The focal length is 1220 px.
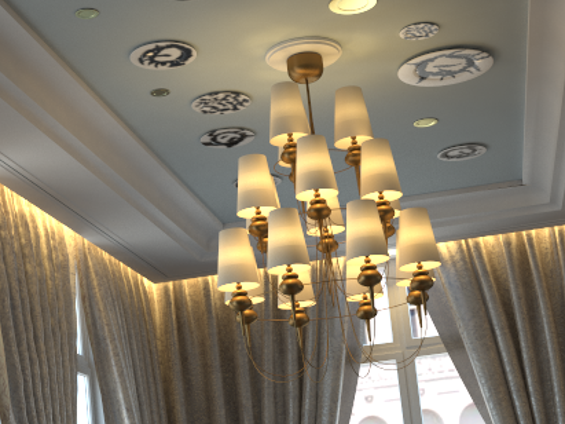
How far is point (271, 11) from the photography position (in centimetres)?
743

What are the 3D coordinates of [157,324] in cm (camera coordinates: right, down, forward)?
(-134, 121, 1310)

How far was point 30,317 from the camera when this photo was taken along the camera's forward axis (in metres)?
9.55

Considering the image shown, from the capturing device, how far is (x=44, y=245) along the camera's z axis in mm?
10183

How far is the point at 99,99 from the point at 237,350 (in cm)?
477

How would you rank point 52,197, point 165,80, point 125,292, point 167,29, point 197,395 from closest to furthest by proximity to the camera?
point 167,29
point 165,80
point 52,197
point 125,292
point 197,395

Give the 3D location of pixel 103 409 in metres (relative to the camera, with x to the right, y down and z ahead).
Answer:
(-1.63, 1.80, 11.07)

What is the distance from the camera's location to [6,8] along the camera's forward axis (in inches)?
274

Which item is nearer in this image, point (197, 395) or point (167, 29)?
point (167, 29)

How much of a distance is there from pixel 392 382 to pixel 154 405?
770 centimetres

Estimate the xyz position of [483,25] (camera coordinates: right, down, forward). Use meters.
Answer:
(1.29, -1.19, 7.94)

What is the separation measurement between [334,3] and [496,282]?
19.1 ft

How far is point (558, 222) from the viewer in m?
12.2

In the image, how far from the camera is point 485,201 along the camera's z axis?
1175 cm

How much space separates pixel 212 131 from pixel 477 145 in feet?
7.86

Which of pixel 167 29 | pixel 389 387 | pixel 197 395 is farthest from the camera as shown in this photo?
pixel 389 387

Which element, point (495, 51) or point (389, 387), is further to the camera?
point (389, 387)

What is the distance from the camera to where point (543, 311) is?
39.9 ft

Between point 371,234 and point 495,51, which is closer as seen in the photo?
point 371,234

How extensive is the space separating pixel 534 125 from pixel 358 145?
2553mm

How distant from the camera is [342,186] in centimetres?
1113

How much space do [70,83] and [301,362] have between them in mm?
5475

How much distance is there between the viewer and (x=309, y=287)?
26.8ft
